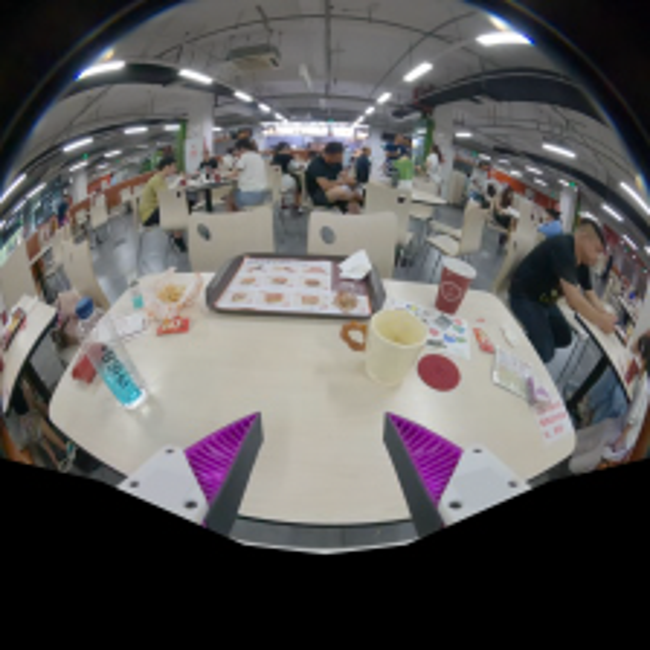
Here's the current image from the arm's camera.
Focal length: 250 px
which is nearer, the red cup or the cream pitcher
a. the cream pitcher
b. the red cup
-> a.
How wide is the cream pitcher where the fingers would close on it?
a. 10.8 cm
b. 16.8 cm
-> a.
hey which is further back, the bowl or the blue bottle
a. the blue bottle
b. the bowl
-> b.
